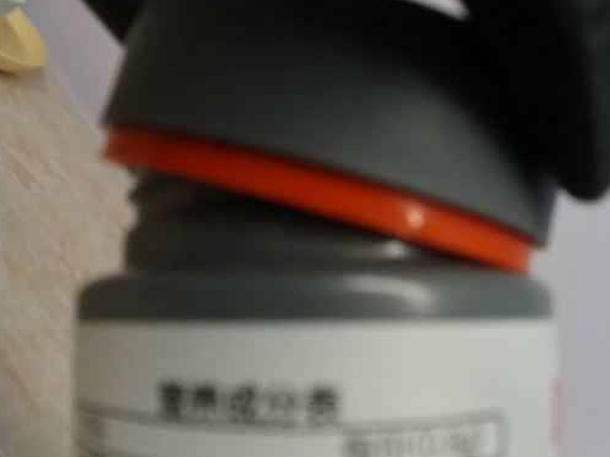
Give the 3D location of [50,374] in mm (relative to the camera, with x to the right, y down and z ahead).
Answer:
(-143, 83, 331)

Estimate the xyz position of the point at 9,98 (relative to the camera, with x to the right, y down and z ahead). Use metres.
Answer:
(-0.276, -0.122, 0.541)

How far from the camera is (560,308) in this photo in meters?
0.581

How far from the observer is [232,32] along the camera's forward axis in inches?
1.81

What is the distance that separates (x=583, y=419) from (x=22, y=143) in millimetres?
585

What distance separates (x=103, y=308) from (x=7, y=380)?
29.0 cm

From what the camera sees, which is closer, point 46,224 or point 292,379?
point 292,379

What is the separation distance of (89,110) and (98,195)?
0.680ft

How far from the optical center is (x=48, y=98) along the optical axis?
0.623 m

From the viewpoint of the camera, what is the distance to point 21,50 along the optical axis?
1.999 ft

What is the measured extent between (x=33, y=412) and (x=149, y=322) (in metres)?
0.294

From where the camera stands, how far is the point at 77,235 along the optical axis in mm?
472

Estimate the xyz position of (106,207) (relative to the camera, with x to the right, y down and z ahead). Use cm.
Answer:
(-18.1, -1.9, 55.3)

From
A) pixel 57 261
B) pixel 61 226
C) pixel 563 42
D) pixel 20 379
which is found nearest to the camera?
pixel 563 42

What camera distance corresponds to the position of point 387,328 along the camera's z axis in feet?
0.145

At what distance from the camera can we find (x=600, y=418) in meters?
0.567

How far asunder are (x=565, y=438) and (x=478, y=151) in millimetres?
621

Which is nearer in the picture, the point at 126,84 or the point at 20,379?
the point at 126,84

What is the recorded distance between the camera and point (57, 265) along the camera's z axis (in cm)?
41.8

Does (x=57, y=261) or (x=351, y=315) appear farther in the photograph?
(x=57, y=261)

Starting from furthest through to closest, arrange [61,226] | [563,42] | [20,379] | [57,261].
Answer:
1. [61,226]
2. [57,261]
3. [20,379]
4. [563,42]

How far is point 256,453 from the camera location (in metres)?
0.043
